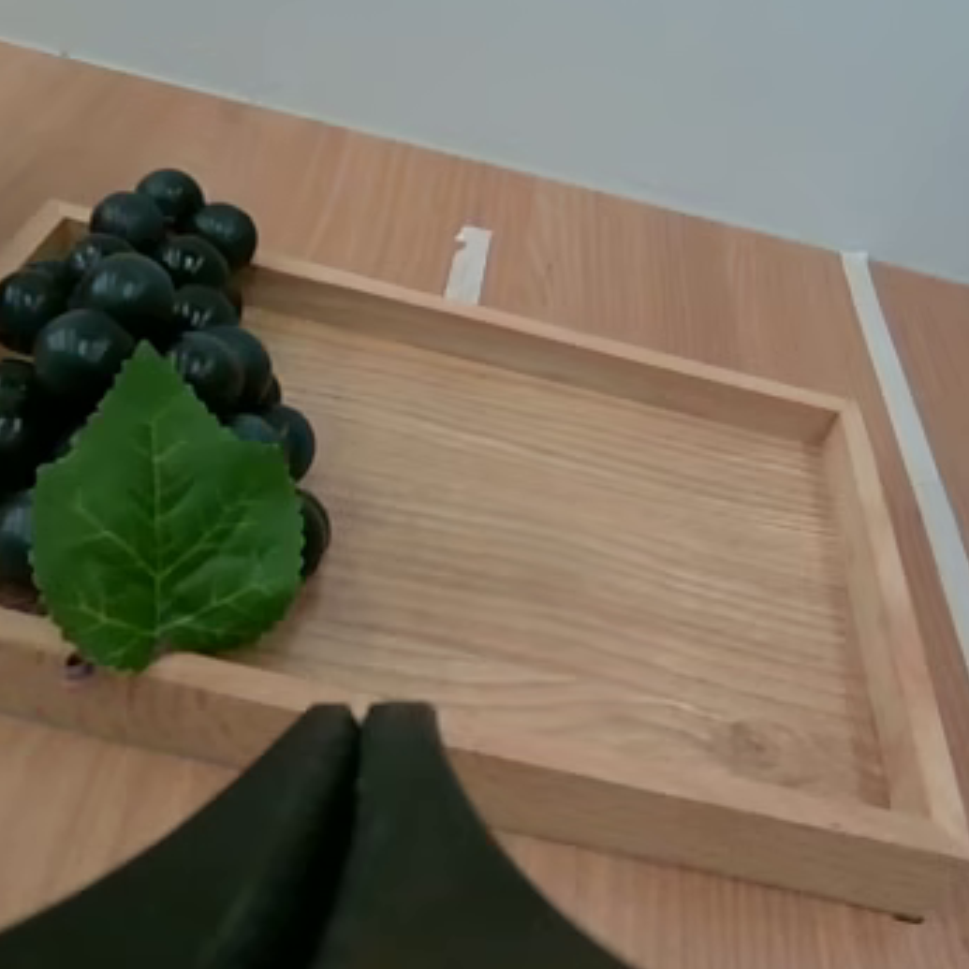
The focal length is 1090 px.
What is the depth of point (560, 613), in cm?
27.2
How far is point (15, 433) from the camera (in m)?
0.225
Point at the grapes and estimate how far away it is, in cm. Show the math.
Position in the image: (119, 358)
Edge pixels: (49, 390), (108, 318)
Span in the image = √((108 - 49)² + (390 - 318)²) = 93 px
Actual span ≈ 1.9 cm
Depth = focal length × actual span / span in the image = 1090 × 1.9 / 93 = 22.3 cm
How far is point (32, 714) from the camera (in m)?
0.225
